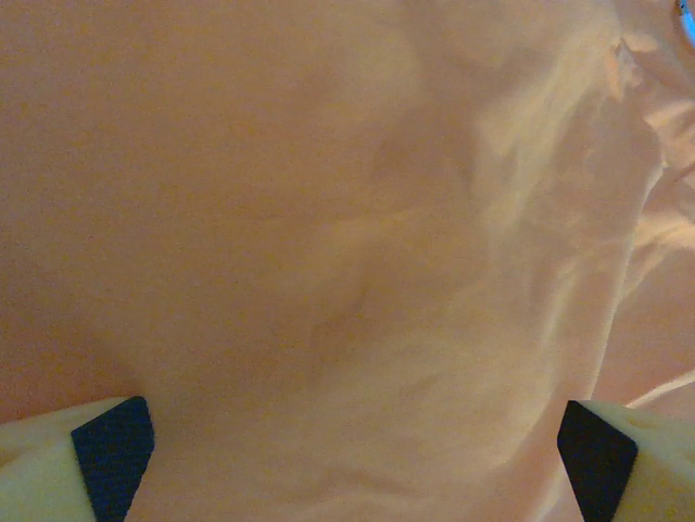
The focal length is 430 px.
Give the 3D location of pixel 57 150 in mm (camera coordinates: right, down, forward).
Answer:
(-59, -22, 85)

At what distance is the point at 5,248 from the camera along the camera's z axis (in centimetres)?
8.2

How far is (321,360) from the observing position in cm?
11.7

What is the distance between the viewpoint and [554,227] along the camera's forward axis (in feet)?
0.548

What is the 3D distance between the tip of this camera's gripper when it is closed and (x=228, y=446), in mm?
36

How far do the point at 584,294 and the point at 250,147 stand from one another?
151 millimetres

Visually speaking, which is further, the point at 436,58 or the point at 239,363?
the point at 436,58

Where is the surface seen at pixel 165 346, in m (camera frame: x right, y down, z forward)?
(-0.042, 0.020, 0.097)

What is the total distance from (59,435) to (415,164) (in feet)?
0.359

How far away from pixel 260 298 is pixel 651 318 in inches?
7.91

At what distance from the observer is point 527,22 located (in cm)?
15.5

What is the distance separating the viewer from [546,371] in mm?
168

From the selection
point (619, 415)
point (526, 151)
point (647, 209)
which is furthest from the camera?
point (647, 209)

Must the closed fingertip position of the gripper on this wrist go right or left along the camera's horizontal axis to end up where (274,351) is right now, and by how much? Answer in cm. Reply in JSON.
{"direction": "left", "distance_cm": 2.0}

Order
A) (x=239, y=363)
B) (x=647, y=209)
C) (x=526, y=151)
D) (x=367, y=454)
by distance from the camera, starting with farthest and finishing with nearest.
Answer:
(x=647, y=209), (x=526, y=151), (x=367, y=454), (x=239, y=363)

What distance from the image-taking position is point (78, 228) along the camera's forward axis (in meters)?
0.088

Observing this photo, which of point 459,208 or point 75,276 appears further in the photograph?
point 459,208

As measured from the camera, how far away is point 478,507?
0.496ft

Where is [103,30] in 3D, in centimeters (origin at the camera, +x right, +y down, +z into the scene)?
(-5.1, -4.8, 8.8)

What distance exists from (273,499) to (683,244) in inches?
9.42

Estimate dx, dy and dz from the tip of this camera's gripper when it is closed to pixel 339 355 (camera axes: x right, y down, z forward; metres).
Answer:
(-0.003, -0.003, 0.025)

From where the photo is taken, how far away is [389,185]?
0.127m

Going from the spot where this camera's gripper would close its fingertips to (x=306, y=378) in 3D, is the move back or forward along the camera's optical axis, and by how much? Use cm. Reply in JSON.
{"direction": "forward", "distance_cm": 2.0}

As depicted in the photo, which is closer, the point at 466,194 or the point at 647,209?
the point at 466,194

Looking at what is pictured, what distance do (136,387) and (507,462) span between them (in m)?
0.133

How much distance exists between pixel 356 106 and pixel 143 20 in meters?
0.055

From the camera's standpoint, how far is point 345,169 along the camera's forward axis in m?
0.119
